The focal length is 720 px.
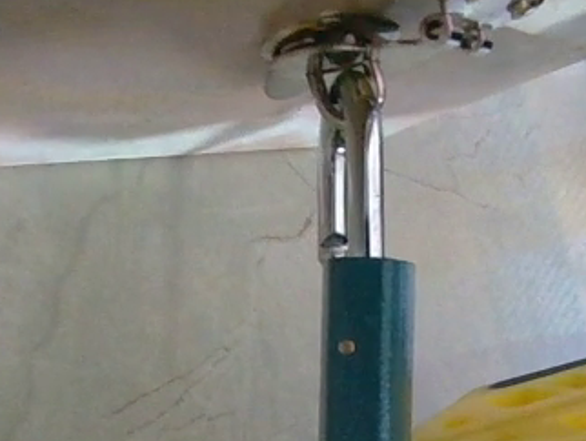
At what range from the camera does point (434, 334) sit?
0.705 feet

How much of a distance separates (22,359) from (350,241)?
0.057 meters

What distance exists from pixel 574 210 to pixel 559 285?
3.06 inches

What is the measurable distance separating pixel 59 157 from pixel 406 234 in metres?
0.123

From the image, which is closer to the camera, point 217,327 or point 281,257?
point 217,327

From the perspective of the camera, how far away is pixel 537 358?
0.288 m

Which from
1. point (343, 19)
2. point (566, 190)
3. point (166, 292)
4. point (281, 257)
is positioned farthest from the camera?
point (566, 190)

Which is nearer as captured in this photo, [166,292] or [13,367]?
[13,367]

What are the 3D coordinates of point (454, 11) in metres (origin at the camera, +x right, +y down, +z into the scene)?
(0.018, -0.023, 0.081)

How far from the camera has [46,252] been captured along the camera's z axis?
4.54 inches

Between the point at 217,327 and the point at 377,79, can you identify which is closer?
the point at 377,79

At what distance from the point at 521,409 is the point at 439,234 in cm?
13.7

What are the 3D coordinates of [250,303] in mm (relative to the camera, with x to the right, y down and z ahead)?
(-9, 18, 151)

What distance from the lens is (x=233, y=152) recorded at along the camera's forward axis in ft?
0.523

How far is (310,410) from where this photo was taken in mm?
156

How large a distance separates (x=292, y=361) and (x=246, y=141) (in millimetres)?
48

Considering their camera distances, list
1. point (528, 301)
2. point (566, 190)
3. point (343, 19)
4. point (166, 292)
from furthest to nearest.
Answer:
1. point (566, 190)
2. point (528, 301)
3. point (166, 292)
4. point (343, 19)

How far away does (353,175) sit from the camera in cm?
7.9

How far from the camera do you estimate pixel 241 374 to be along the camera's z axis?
142 mm

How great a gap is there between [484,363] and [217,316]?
13.2 cm

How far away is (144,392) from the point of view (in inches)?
4.79

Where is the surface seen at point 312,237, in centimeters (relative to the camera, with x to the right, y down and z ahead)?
(0.5, 0.4, 17.6)

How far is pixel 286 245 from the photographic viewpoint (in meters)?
0.167
